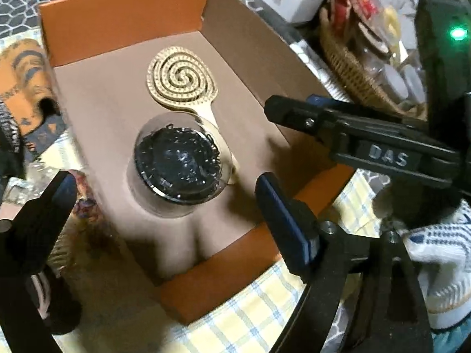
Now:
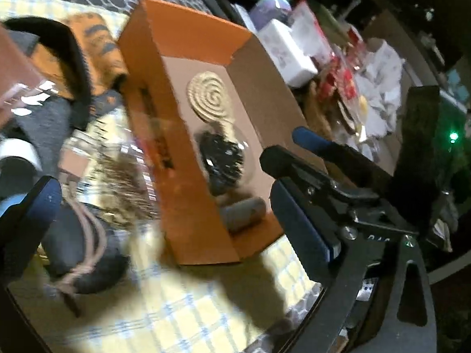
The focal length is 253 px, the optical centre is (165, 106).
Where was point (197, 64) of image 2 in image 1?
[160, 42]
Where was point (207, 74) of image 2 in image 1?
[167, 51]
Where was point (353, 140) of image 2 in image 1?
[392, 64]
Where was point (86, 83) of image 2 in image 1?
[1, 128]
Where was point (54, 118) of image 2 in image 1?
out of view
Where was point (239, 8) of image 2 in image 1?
out of view
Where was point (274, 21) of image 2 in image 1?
out of view
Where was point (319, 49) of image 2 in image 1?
out of view
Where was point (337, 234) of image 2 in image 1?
on the gripper
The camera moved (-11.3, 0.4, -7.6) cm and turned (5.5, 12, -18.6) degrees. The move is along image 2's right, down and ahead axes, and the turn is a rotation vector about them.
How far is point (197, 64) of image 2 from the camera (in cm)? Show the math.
Match in image 1: (160, 42)
Lens distortion: small
Without the rotation = (160, 42) rotated by (-5.5, -12, 18.6) degrees = (125, 59)
Shift in x = 125 − 197 = -72 px
Pixels from centre = 125 − 165 = -40 px
Depth = (focal length × move right − pixels from centre × move ahead) / shift = (253 × (-11.3) − (-40) × (-7.6)) / (-72) = (-2858.9 − 304) / (-72) = -3162.9 / (-72) = 43.9 cm
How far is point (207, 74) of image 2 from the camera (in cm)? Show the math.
Match in image 1: (167, 51)
Lens distortion: small
Without the rotation = (167, 51) rotated by (-5.5, -12, 18.6) degrees = (128, 70)
Shift in x = 128 − 207 = -79 px
Pixels from centre = 128 − 165 = -37 px
Depth = (focal length × move right − pixels from centre × move ahead) / shift = (253 × (-11.3) − (-37) × (-7.6)) / (-79) = (-2858.9 − 281.2) / (-79) = -3140.1 / (-79) = 39.7 cm
